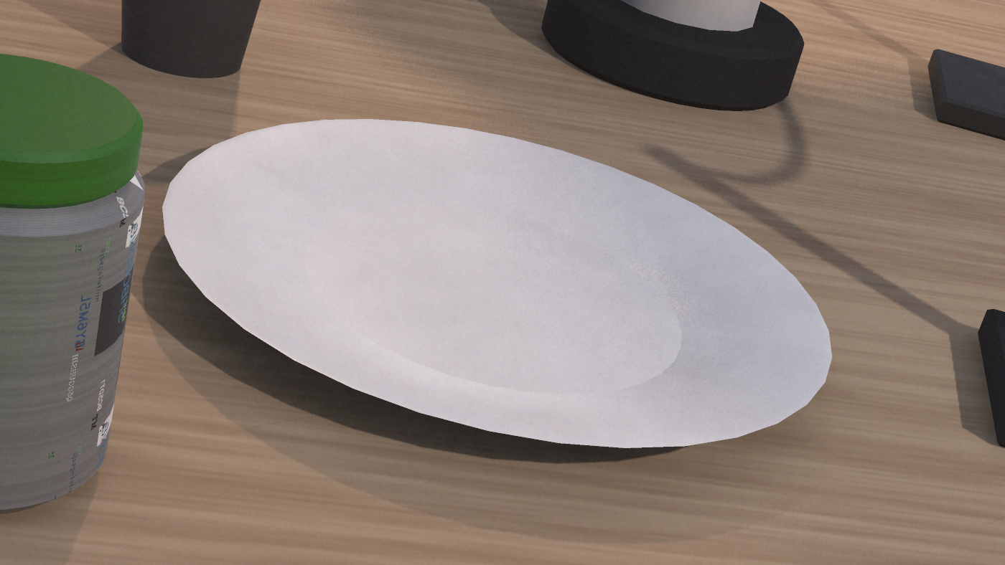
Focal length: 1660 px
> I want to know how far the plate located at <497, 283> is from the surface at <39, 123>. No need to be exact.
0.25 meters
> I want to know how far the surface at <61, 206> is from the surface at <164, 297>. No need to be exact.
0.16 meters
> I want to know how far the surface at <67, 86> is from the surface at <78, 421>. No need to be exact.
0.09 meters
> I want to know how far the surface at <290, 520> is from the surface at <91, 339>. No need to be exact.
0.08 meters
